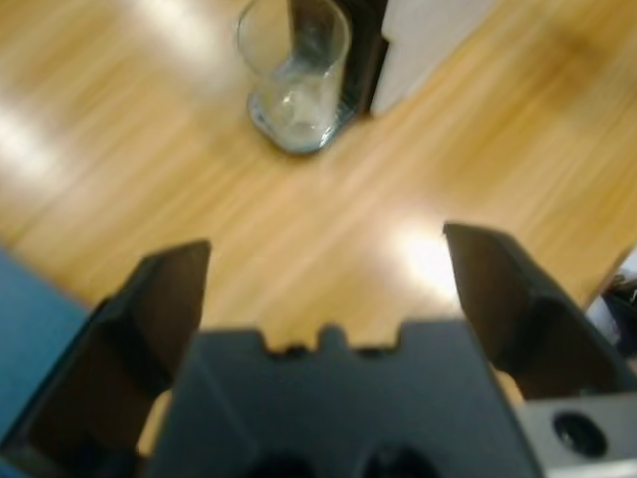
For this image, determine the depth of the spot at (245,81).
31.0 centimeters
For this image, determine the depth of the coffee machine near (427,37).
24.3 centimeters
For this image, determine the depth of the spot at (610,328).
26.9 centimeters
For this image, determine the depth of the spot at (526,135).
30.7 centimeters
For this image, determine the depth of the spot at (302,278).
27.4 centimeters
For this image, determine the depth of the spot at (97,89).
30.3 centimeters
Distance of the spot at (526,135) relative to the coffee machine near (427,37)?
14.9 centimeters
